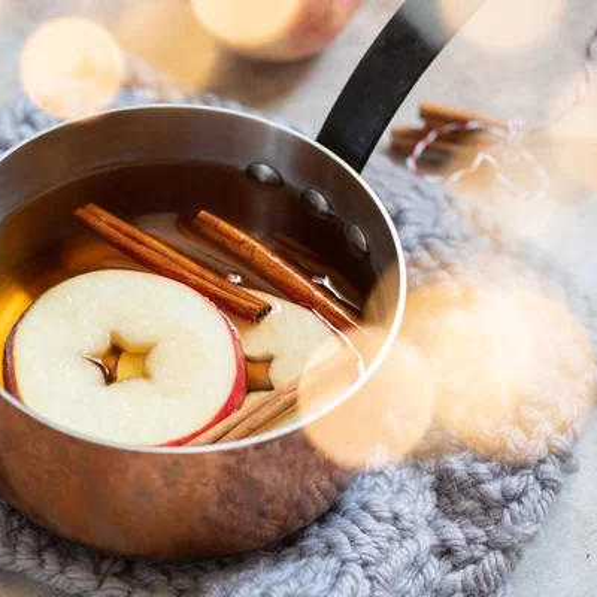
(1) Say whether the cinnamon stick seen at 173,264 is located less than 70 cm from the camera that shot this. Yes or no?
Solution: Yes.
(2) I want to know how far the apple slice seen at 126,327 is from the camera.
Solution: 51.9 cm.
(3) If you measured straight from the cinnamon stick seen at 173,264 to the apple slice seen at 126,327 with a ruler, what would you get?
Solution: 3.8 cm.
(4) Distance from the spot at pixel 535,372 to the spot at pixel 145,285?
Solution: 13.1 cm.
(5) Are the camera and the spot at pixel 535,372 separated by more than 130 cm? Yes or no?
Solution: No.
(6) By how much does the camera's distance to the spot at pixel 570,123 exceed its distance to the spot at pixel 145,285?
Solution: 11.2 cm.
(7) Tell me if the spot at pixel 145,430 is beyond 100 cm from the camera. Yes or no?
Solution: No.
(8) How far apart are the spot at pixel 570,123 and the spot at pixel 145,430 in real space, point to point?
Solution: 25.3 cm.
